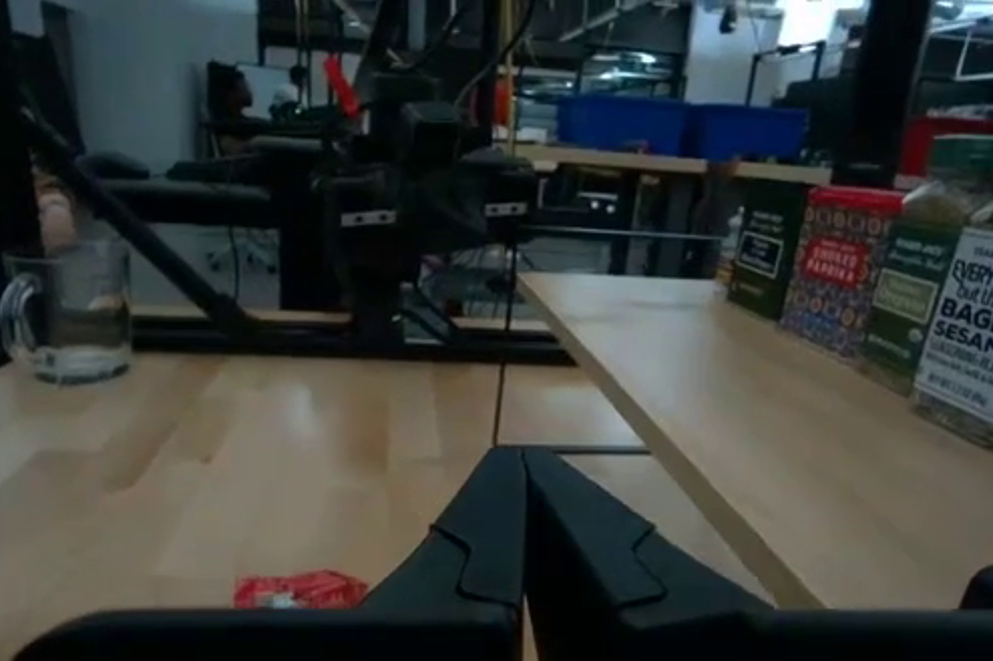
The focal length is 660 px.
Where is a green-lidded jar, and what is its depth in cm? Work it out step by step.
Location: (967, 157)
Edge pixels: (870, 377), (979, 135)
Apparent span = sqrt((979 - 870)**2 + (377 - 135)**2) = 265 px
Physical span ~ 10.8 cm
Depth = focal length * physical span / apparent span = 660 * 10.8 / 265 = 26.9 cm
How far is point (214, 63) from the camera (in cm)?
510.2
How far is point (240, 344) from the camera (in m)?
0.710
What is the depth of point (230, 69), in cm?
510.7
